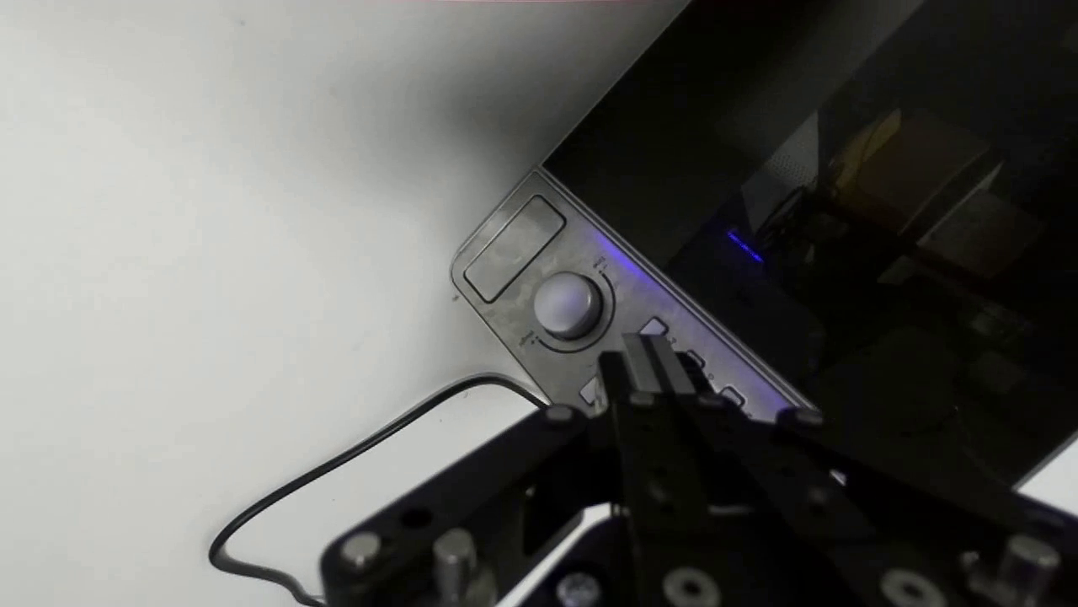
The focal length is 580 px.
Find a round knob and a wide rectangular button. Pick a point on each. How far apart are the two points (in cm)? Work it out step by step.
Round knob: pixel (567, 306), depth: about 26.6 cm
Wide rectangular button: pixel (515, 249), depth: about 29.9 cm
Offset in the image plane: about 3.8 cm
Depth offset = 29.9 - 26.6 = 3.3 cm
Total distance = sqrt(offset in the image plane^2 + depth offset^2) = sqrt(3.8^2 + 3.3^2) = 5.0 cm
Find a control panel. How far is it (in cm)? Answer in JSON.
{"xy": [643, 292], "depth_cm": 26.3}
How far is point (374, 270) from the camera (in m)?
0.304
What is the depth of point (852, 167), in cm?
23.9
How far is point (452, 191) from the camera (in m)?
0.300
